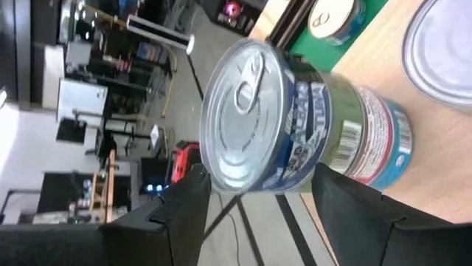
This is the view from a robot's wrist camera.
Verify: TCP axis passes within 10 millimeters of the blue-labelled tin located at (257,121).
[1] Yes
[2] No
[2] No
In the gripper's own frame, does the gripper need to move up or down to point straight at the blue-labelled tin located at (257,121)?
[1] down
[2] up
[2] up
